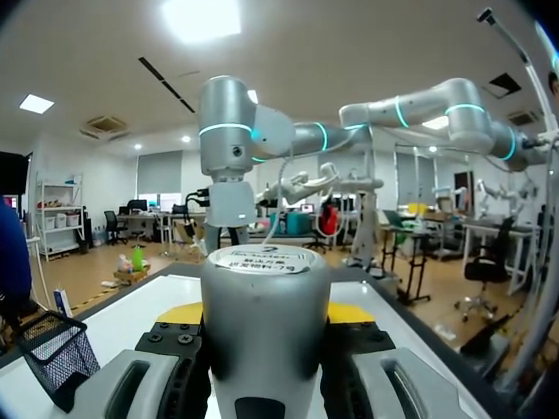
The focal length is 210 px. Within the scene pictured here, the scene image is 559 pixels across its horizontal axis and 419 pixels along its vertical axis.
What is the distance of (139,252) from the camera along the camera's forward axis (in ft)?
7.369

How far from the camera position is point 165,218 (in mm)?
4567

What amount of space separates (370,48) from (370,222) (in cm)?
193.9

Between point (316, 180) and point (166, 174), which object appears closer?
point (316, 180)

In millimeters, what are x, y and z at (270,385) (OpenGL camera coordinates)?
(-3, -69, -62)

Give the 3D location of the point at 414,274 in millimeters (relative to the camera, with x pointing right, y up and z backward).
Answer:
(1878, -882, -2402)

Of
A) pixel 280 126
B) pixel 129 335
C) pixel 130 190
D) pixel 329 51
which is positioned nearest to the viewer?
pixel 129 335

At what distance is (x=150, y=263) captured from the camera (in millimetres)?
3006

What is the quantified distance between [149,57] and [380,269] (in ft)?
11.251

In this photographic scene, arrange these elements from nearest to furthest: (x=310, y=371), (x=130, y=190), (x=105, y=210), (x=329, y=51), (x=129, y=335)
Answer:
(x=310, y=371) → (x=129, y=335) → (x=329, y=51) → (x=105, y=210) → (x=130, y=190)

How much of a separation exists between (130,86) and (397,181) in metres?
5.401

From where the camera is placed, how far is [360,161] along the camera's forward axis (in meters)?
5.008

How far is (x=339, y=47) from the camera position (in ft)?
5.682

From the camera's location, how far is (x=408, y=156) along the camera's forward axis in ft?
13.966

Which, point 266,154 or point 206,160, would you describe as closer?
point 206,160

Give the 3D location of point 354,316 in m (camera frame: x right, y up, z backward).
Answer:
(0.035, -0.049, -0.085)

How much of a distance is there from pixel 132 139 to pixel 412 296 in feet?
19.024

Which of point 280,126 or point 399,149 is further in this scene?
point 399,149

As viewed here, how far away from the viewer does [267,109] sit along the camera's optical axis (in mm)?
406

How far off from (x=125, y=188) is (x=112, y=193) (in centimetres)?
46.8

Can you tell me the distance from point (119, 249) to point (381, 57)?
5.663 m

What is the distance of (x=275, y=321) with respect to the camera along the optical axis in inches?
2.49

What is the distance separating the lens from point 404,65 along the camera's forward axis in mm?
1786
